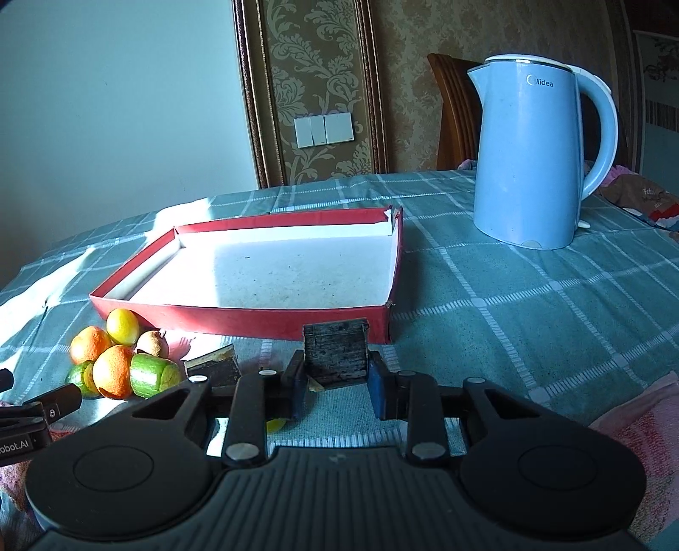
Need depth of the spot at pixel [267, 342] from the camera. around 24.3 centimeters
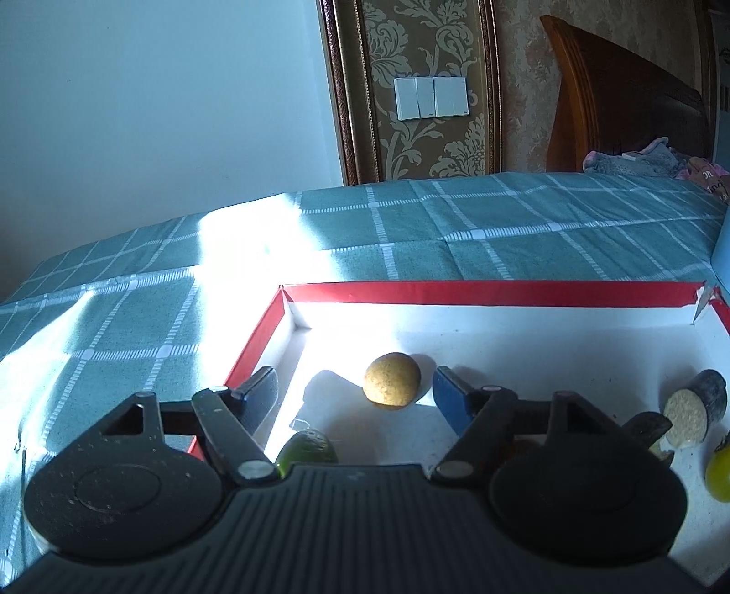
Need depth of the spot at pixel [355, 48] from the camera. around 51.4 centimeters
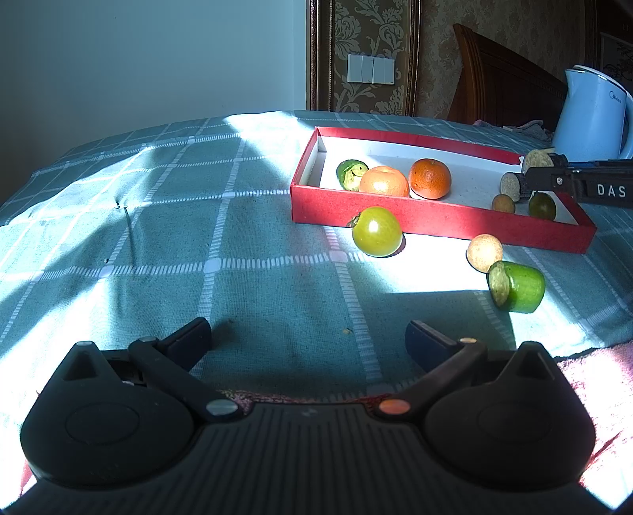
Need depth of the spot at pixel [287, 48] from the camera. around 69.3 centimeters
